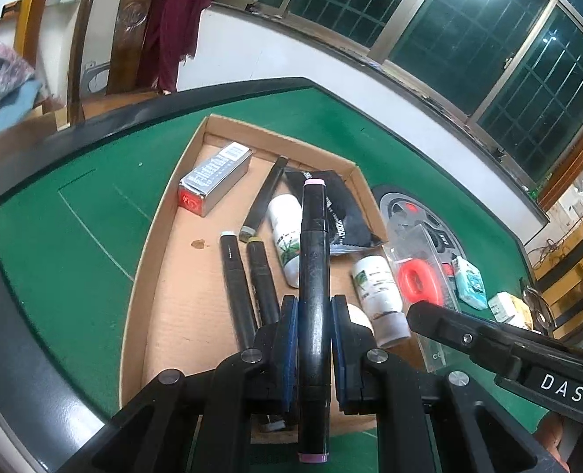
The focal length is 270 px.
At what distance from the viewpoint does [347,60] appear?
1.117 m

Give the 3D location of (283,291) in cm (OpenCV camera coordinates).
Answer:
(-0.6, 4.1, 19.8)

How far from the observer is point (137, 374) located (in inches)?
4.41

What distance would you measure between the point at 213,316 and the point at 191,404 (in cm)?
10.4

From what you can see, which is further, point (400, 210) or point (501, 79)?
point (501, 79)

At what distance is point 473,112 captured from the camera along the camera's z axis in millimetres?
1064

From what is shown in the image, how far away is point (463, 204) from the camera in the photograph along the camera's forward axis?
1.854ft

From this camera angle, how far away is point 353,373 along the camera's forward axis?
0.231 ft

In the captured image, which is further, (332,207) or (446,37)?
(446,37)

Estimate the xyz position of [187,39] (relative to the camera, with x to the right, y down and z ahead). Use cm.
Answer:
(-40.2, -72.2, 74.3)

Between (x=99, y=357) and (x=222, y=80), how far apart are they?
166.1 cm

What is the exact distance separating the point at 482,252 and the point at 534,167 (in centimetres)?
129.8

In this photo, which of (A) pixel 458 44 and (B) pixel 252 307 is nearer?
(B) pixel 252 307

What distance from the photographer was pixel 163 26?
63.2cm

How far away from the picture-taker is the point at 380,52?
3.641 feet

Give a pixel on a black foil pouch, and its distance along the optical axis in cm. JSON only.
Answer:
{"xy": [345, 215], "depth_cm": 22.6}

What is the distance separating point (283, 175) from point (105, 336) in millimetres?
225

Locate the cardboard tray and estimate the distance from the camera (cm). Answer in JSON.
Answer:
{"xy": [151, 272], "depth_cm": 15.0}

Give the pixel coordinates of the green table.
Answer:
(68, 237)

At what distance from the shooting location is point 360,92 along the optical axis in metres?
1.180
